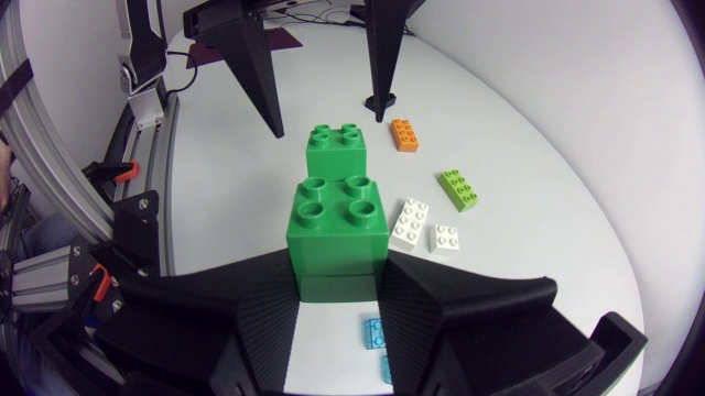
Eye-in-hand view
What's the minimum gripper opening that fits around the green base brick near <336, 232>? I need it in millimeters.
30 mm.
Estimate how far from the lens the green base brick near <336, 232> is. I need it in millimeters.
74 mm.
